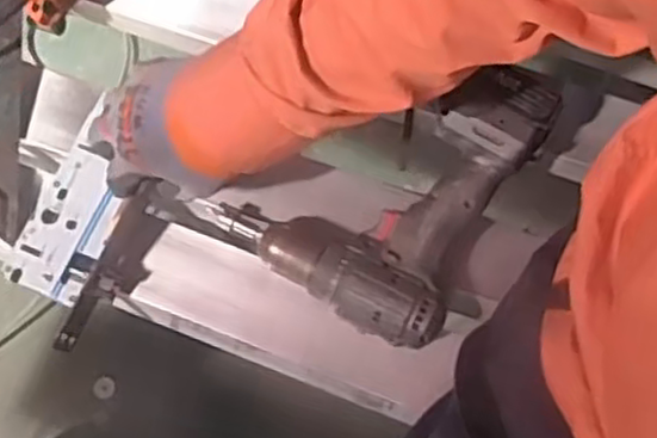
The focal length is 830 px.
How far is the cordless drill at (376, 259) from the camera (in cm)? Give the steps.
Endpoints: (238, 246), (553, 86)
True size ≈ 27.8 cm
Apparent size = √((553 − 238)² + (246 − 86)²) = 353 px
Distance from the camera = focal length × true size ÷ apparent size = 830 × 27.8 ÷ 353 = 65.4 cm
